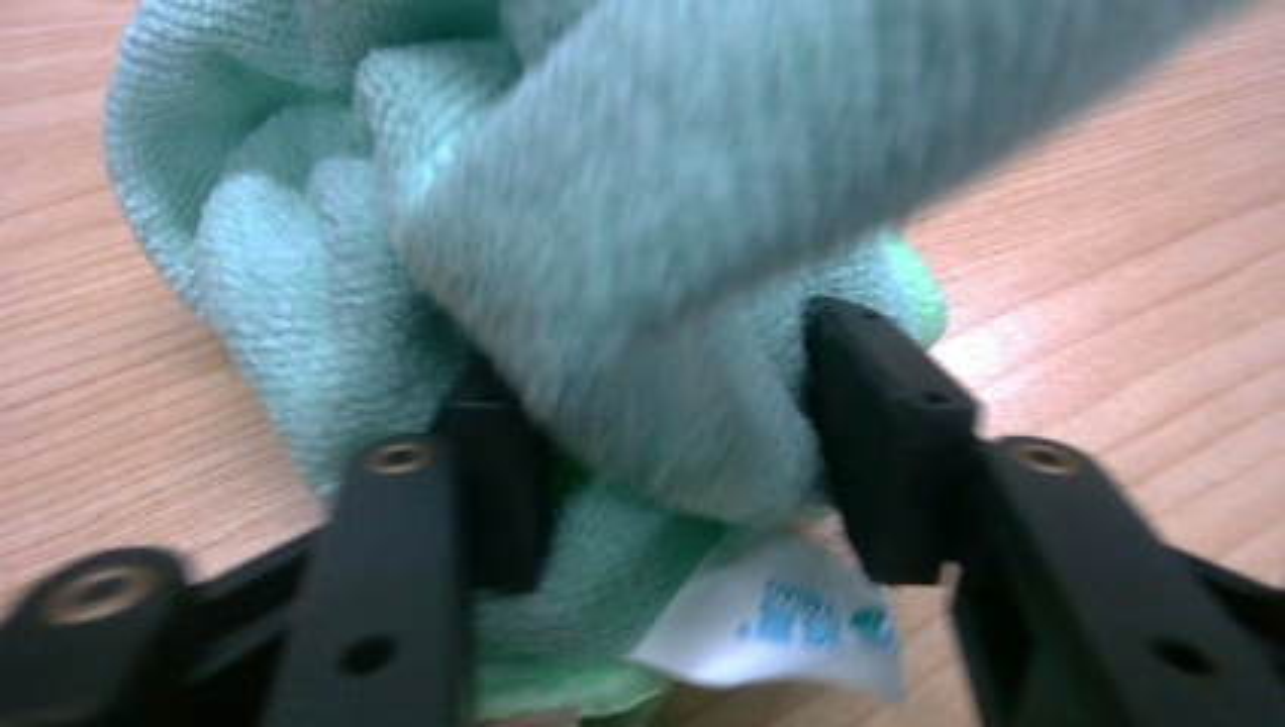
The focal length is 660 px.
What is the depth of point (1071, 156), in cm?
15.0
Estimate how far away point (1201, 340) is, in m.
0.128
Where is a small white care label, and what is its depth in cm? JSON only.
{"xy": [774, 616], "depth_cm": 8.1}
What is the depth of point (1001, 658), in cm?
6.2
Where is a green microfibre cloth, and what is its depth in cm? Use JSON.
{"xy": [568, 186], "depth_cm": 5.4}
